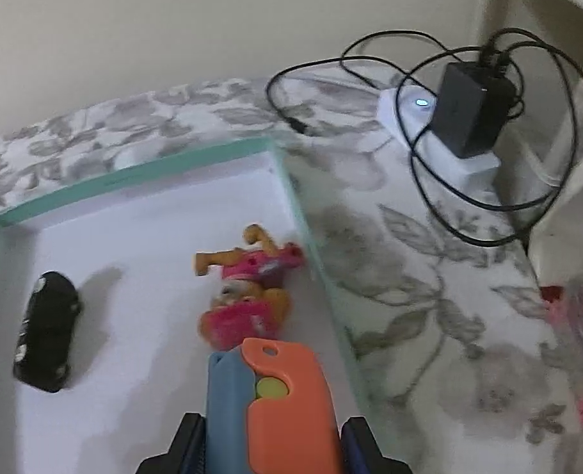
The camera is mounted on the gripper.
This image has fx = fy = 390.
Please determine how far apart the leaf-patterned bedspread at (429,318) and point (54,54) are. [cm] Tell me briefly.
Looks like 46.7 cm.

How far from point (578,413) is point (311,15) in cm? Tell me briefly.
~44.0 cm

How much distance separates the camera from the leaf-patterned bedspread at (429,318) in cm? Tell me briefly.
I'd say 22.0 cm.

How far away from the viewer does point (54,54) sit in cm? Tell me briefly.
Close to 36.5 cm.

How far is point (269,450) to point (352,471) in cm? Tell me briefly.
Somewhere around 2.3 cm.

